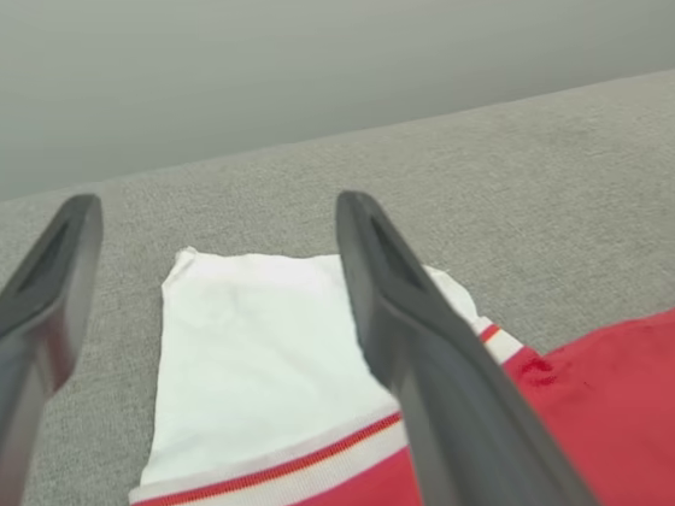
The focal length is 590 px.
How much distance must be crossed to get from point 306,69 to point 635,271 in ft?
1.034

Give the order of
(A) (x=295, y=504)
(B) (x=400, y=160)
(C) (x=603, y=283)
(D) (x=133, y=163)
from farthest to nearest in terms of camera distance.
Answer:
(D) (x=133, y=163)
(B) (x=400, y=160)
(C) (x=603, y=283)
(A) (x=295, y=504)

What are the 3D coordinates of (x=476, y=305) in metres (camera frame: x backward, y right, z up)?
(-0.286, 0.059, -0.022)

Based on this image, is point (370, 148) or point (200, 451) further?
point (370, 148)

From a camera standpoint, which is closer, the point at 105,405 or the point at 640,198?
the point at 105,405

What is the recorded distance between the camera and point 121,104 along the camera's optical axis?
17.48 inches

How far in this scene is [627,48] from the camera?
709 millimetres

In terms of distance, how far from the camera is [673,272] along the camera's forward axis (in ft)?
1.045

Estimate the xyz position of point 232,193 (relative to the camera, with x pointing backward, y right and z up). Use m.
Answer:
(-0.323, -0.058, 0.033)

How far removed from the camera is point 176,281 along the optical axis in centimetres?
26.5

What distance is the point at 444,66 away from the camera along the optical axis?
23.94 inches

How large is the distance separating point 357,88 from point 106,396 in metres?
0.423

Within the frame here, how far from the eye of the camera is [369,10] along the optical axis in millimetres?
517

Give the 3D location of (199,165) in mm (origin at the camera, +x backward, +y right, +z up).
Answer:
(-344, -82, 52)

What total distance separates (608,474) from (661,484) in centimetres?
1.8

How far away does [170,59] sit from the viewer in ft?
1.452

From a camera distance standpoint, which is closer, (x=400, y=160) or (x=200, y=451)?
(x=200, y=451)

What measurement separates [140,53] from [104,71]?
32 millimetres

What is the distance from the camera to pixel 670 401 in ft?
0.845

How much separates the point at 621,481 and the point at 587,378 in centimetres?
3.9

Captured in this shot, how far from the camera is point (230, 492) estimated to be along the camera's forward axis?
19.9 cm

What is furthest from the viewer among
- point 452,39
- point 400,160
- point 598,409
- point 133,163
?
point 452,39

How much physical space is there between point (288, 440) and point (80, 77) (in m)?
0.329
